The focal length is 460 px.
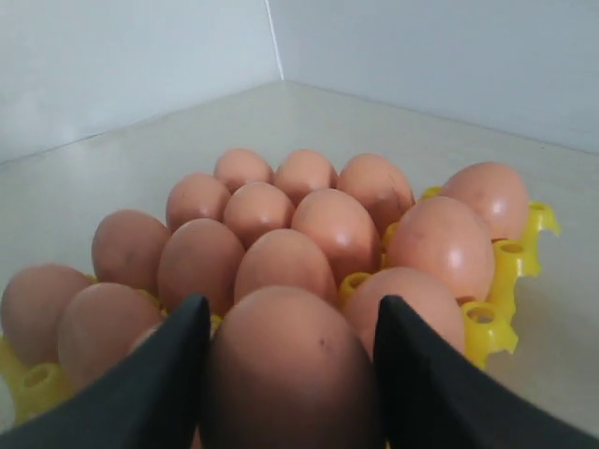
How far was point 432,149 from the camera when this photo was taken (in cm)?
43.5

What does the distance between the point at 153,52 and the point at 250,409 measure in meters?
0.699

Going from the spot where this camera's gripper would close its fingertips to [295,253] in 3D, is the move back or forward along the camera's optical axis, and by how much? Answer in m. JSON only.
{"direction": "forward", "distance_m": 0.065}

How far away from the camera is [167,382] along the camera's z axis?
81 mm

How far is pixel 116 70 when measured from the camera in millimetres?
686

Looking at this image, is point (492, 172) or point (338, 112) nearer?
point (492, 172)

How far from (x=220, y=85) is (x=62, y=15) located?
24.2 cm

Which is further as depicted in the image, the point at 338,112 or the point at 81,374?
the point at 338,112

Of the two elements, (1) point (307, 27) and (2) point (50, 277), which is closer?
(2) point (50, 277)

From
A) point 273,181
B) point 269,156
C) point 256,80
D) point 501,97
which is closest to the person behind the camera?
point 273,181

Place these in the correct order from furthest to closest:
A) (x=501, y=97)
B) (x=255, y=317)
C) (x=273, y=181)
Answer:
1. (x=501, y=97)
2. (x=273, y=181)
3. (x=255, y=317)

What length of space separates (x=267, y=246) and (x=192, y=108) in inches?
24.58

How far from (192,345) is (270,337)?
0.017 metres

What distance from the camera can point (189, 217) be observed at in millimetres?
266

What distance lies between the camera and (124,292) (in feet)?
0.622

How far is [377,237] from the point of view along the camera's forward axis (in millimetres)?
222

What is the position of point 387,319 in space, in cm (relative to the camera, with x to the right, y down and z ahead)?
(2.1, 2.7, 10.7)

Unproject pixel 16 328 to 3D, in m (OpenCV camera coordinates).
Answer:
(-0.121, 0.053, 0.200)

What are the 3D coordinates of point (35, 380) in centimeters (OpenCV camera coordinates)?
(-10.2, 6.8, 18.1)

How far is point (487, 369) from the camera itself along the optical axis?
0.665 feet

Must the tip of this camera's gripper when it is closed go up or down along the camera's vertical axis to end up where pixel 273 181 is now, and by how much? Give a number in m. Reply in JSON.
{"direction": "up", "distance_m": 0.046}

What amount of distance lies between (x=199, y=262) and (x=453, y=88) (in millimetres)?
363

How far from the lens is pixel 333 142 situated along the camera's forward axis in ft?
1.638

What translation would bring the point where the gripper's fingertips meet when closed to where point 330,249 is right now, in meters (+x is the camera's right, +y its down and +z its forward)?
(0.015, -0.012, 0.086)

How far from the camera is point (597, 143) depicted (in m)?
0.358

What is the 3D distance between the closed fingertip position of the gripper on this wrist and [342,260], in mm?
89
